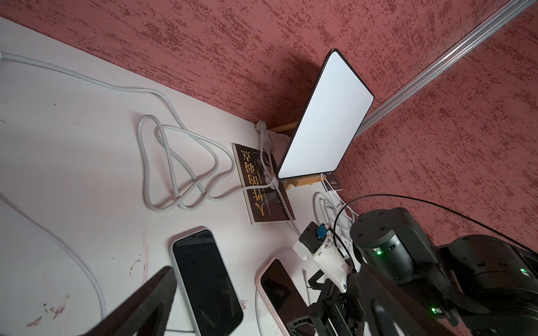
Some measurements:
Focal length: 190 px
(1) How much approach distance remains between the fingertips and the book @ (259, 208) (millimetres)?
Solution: 288 millimetres more.
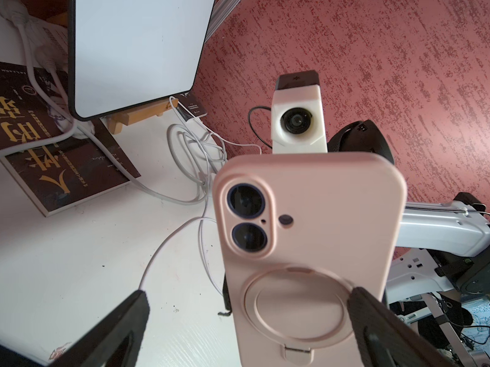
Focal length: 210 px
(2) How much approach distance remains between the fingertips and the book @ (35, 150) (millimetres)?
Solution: 186 millimetres more.
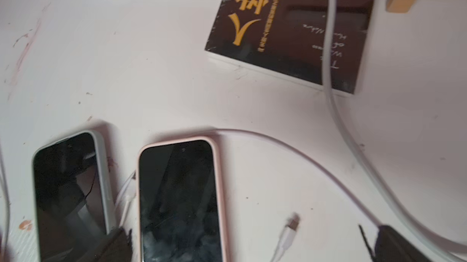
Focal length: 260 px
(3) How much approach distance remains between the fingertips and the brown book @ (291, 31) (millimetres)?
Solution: 184 millimetres more.
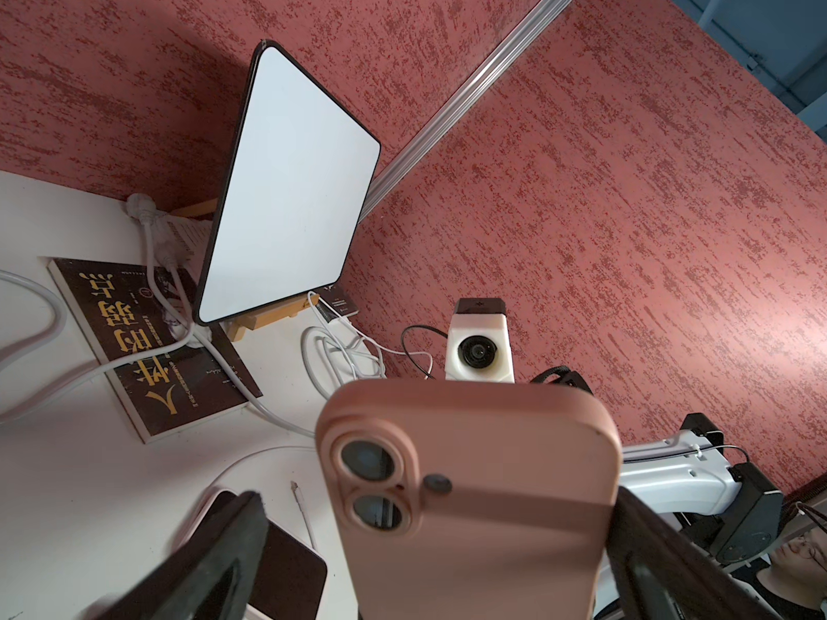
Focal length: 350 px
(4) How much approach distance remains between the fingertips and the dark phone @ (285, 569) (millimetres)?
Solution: 141 millimetres more.
